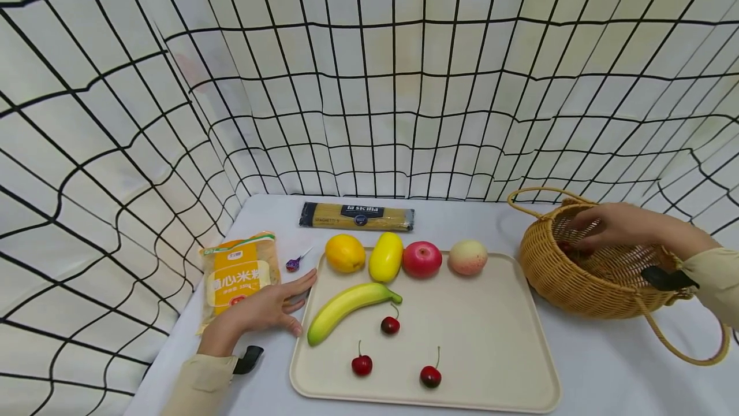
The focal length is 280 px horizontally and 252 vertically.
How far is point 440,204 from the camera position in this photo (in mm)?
731

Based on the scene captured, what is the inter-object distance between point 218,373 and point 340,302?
19.6 centimetres

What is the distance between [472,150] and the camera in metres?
0.644

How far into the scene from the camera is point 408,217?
66.7cm

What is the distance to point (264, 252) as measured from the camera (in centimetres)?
62.3

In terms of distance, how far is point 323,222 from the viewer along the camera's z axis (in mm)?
663

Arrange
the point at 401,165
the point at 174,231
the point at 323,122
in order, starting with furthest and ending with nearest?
the point at 401,165 > the point at 323,122 > the point at 174,231

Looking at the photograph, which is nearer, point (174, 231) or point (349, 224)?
point (174, 231)

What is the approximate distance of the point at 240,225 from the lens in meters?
0.675

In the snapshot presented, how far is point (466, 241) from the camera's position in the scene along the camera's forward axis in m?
0.556

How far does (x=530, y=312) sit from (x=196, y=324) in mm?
610

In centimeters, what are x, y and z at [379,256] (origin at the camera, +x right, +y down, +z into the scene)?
(-0.6, 11.0, 56.1)

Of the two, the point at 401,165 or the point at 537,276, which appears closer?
the point at 537,276

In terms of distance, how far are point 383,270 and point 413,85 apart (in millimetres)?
397

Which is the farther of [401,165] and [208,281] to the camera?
[401,165]

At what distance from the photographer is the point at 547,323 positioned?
20.23 inches

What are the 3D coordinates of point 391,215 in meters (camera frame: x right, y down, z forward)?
(0.022, 0.020, 0.667)

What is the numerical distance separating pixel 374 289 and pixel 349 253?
87mm

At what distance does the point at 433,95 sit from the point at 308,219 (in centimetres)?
40.1

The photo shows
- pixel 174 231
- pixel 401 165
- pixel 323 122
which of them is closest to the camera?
pixel 174 231

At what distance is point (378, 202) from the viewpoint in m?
0.718

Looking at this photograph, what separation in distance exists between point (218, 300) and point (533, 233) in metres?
0.594

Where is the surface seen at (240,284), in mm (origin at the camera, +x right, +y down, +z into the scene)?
(-262, 157, 519)
